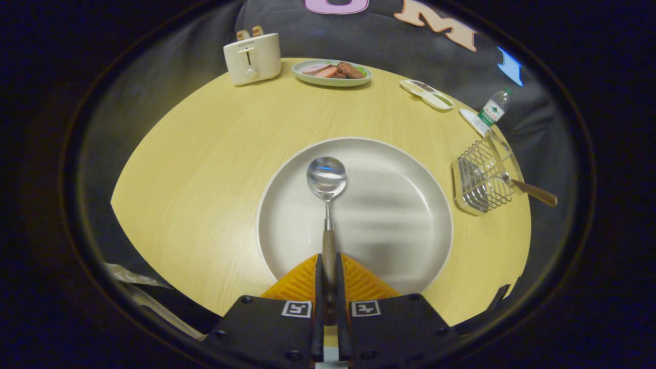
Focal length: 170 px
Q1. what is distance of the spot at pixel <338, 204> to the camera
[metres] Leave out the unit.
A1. 0.185

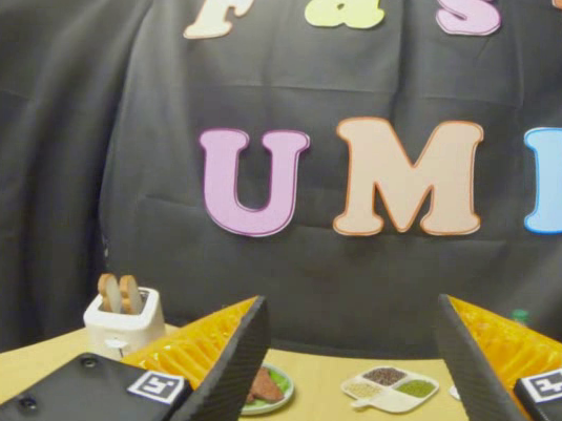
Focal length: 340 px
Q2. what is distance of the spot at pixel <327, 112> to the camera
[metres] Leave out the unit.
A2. 0.774

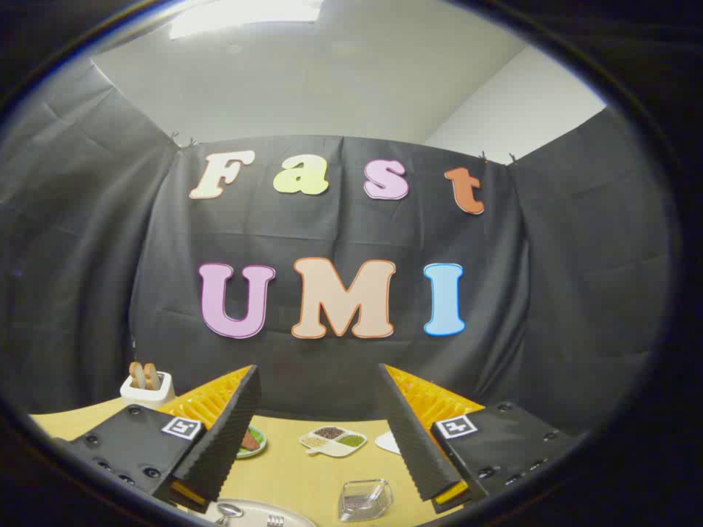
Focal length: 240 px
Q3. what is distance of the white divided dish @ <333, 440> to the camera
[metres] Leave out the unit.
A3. 0.473

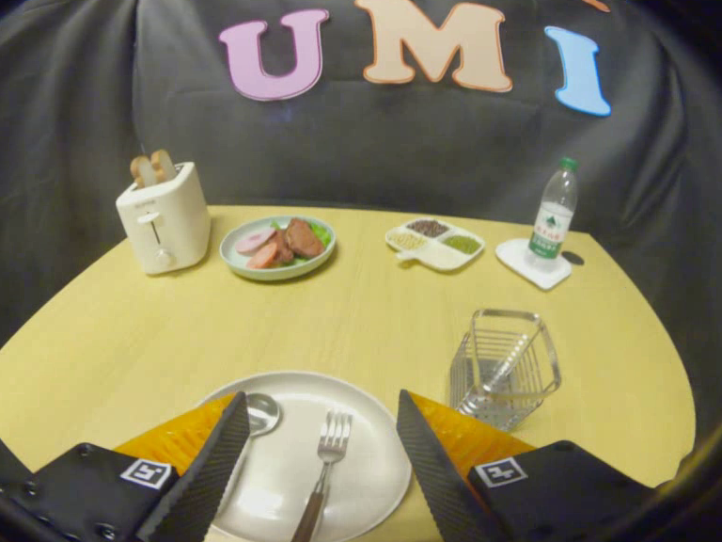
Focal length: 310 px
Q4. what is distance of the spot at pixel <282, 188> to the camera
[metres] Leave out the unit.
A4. 0.761

